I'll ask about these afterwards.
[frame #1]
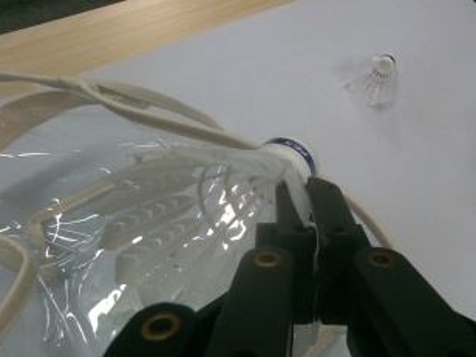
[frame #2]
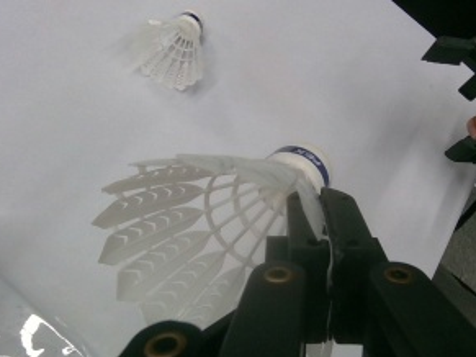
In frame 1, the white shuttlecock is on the right.
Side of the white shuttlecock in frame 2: left.
